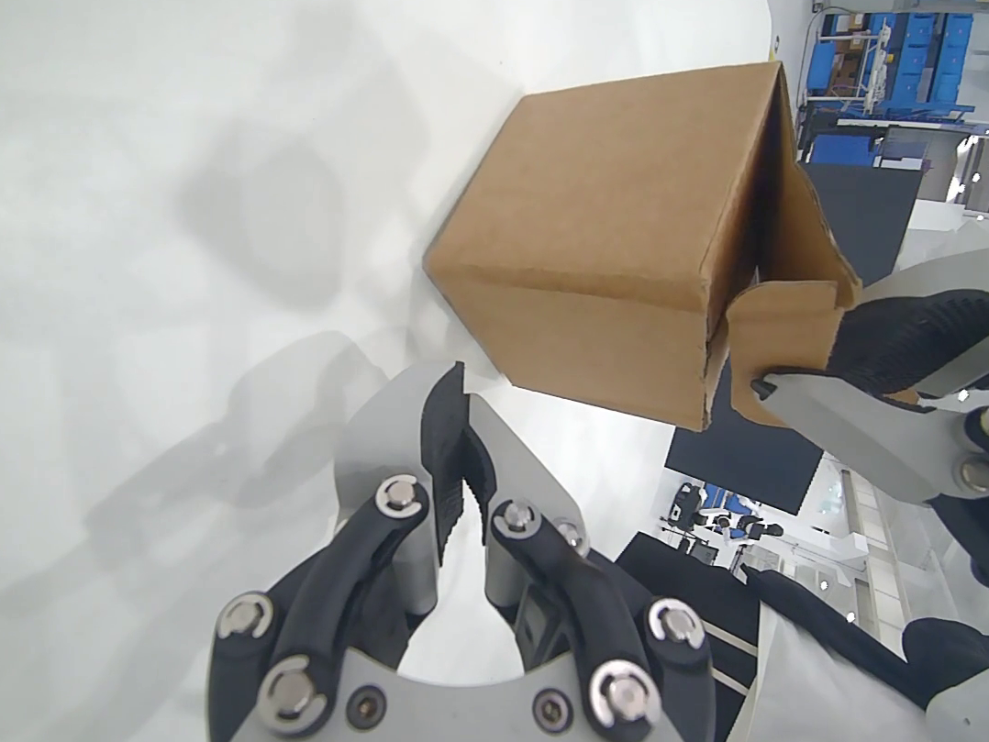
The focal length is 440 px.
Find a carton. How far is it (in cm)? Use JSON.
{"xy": [622, 252], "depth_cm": 10.6}
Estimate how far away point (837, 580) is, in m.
4.130
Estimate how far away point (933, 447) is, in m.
0.095
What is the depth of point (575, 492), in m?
0.335
